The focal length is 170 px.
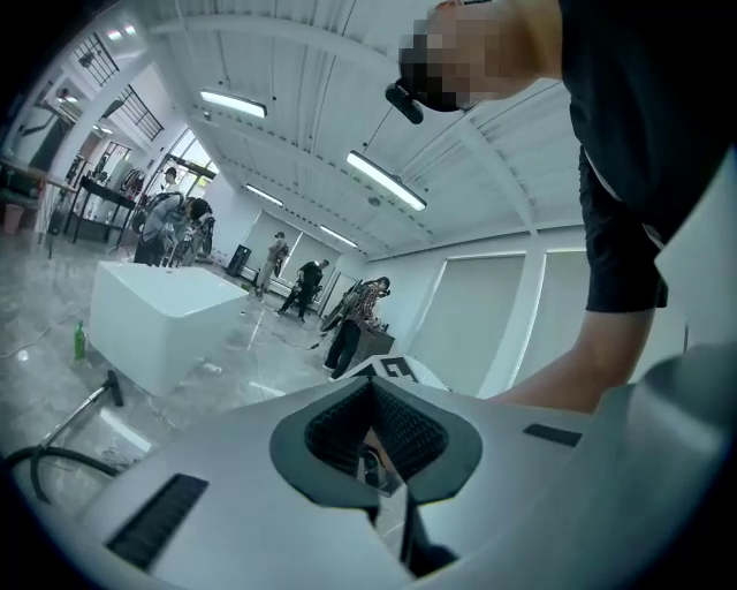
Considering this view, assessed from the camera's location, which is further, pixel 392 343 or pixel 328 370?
pixel 392 343

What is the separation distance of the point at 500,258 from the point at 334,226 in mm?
3960

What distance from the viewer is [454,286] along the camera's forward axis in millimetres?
2826

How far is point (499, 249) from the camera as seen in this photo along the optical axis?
219.8 centimetres

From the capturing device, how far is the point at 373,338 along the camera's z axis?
3228 mm

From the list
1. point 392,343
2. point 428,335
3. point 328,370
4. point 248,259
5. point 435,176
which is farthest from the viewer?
point 248,259

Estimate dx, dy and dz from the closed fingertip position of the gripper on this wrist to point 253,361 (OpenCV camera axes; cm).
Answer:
(-128.7, 68.2, 154.8)

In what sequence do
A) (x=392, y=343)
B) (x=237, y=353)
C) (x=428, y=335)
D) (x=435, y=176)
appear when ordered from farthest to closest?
(x=392, y=343) > (x=428, y=335) > (x=435, y=176) > (x=237, y=353)

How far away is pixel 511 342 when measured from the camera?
5.298ft

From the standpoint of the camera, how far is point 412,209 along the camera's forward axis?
2878 mm

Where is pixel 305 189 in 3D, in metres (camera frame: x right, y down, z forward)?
(-1.537, -2.536, 3.692)

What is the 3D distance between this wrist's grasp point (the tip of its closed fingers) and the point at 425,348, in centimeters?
297.4

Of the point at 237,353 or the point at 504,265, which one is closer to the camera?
the point at 237,353

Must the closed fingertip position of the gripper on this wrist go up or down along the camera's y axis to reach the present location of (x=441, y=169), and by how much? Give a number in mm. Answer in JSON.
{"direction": "up", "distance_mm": 1615}

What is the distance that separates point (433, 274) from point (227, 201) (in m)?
5.847

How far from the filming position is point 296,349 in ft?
8.389

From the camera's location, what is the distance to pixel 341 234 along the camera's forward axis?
4662mm

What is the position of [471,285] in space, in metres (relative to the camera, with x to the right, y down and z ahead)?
(1.606, -0.153, 2.527)

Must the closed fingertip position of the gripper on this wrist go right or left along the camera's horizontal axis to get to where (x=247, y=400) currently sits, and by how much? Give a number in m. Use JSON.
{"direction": "left", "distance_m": 0.987}

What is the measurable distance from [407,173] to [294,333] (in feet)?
10.931

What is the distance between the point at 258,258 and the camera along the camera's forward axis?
441.1cm

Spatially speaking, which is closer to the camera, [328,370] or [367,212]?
[328,370]

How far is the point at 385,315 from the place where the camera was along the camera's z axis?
4.134 m

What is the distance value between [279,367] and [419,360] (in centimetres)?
214.5

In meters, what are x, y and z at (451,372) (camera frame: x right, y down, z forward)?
(1.160, 1.101, 2.214)

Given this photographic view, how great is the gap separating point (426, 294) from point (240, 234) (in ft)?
16.934

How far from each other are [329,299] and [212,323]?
3704 millimetres
